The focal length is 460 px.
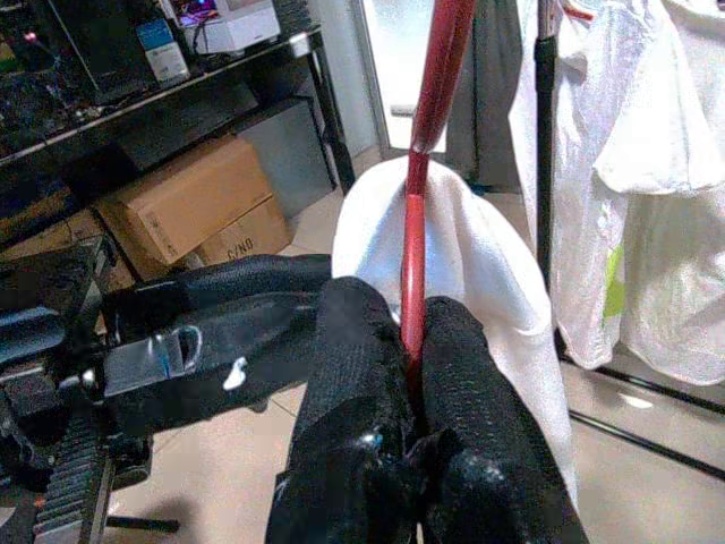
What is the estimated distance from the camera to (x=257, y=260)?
0.13 meters

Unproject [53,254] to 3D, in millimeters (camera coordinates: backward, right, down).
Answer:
(-129, -88, -3)

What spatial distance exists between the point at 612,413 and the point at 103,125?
4.668 feet

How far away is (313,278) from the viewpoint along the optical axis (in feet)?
0.44

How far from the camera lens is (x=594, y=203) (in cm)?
63.3

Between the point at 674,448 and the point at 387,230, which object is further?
the point at 674,448

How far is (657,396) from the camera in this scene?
925 millimetres

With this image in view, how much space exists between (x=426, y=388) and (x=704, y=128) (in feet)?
1.79

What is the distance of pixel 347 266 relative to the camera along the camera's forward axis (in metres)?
0.10

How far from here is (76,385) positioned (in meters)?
0.10

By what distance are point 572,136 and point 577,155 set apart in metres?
0.03

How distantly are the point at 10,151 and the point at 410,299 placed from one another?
4.610 feet

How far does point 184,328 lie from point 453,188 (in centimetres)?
7.4

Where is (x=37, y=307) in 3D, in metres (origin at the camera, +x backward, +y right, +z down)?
(-0.101, -0.072, 0.009)

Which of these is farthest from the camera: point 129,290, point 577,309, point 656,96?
point 577,309

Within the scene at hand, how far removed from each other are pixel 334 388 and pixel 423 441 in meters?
0.01

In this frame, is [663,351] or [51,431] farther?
[663,351]

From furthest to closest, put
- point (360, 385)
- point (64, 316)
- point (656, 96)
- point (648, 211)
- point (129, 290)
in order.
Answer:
1. point (648, 211)
2. point (656, 96)
3. point (129, 290)
4. point (64, 316)
5. point (360, 385)

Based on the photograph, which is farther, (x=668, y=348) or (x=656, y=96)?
(x=668, y=348)

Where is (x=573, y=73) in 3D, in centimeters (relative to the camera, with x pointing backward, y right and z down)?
(-61.9, 28.7, -26.3)

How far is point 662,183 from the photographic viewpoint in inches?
20.20

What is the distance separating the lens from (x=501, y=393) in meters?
0.06

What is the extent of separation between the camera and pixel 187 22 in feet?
4.72
